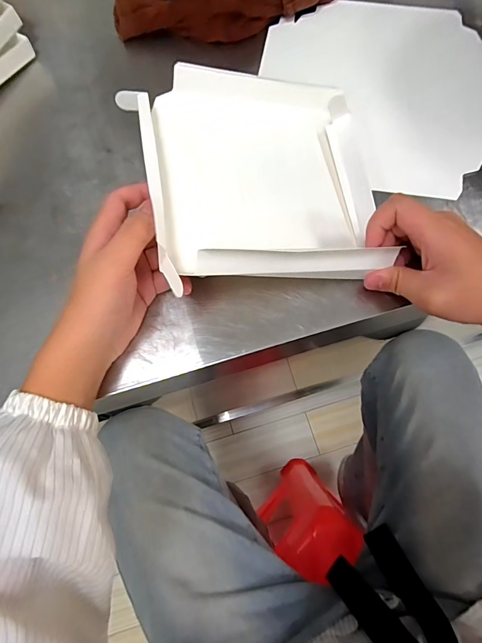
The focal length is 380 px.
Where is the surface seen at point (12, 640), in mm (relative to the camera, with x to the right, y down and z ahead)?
(-140, 195, 230)

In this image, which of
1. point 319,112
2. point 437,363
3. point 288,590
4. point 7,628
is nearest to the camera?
point 7,628

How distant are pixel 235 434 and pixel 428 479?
2.302 feet

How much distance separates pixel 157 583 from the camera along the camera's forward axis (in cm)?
41.3

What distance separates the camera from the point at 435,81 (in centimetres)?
40.5

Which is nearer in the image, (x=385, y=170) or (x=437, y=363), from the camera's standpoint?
(x=385, y=170)

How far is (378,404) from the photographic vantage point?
1.820 ft

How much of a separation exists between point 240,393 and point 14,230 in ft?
2.81

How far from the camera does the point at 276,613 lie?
41.2 cm

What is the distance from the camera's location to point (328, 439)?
1.07 m

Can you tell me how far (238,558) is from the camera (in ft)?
1.47

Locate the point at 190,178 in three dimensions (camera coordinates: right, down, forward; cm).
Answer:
(-4.4, -12.5, 32.9)

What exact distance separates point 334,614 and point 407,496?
162 mm

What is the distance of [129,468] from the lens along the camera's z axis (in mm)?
451

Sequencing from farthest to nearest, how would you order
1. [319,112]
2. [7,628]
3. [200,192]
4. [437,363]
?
[437,363], [319,112], [200,192], [7,628]

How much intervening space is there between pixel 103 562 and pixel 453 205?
41.6 cm

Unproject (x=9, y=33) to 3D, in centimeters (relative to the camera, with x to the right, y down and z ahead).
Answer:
(-26.6, -33.0, 43.1)

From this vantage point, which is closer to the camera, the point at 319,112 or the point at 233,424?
the point at 319,112

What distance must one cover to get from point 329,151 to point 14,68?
0.39m

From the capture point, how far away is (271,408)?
1.13 metres

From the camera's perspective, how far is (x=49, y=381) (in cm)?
26.7

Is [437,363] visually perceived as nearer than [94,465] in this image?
No

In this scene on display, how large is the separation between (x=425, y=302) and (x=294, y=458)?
2.915ft
